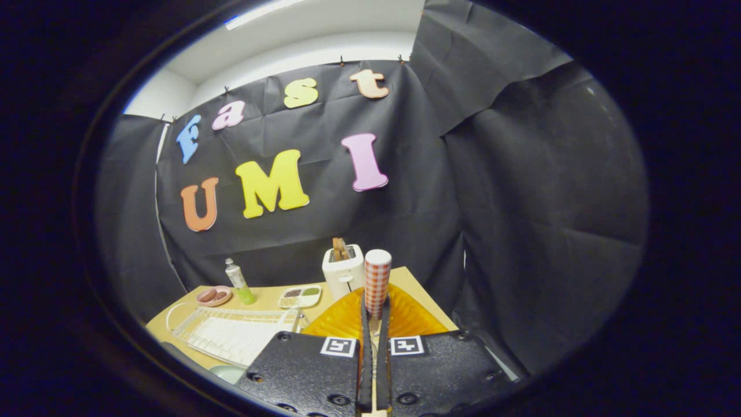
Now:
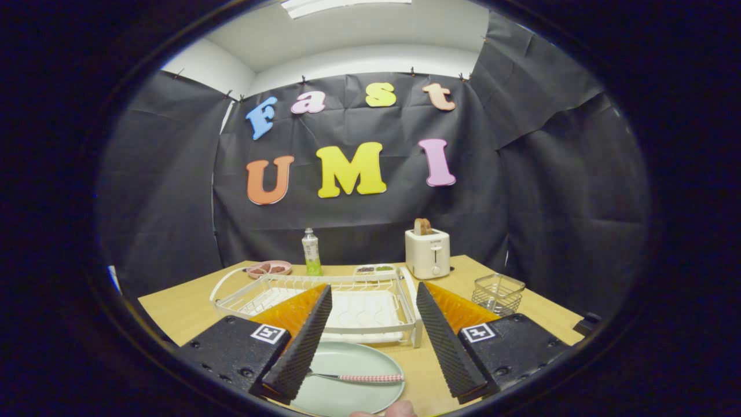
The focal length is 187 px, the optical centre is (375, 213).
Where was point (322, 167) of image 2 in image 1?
[243, 186]
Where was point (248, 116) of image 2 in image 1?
[177, 139]
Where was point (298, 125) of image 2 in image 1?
[220, 142]
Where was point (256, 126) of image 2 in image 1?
[184, 149]
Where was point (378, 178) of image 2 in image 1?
[299, 190]
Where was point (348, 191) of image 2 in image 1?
[271, 208]
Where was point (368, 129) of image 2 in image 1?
[286, 135]
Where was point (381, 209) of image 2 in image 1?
[306, 224]
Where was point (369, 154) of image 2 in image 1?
[287, 164]
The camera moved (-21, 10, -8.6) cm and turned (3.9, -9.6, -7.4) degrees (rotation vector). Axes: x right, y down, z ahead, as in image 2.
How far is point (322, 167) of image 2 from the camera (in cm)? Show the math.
Match in image 1: (243, 186)
Lens distortion: too large to triangulate
Depth by eye ≈ 90.5 cm
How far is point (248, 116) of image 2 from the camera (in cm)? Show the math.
Match in image 1: (177, 139)
Lens distortion: too large to triangulate
Depth by eye ≈ 87.8 cm
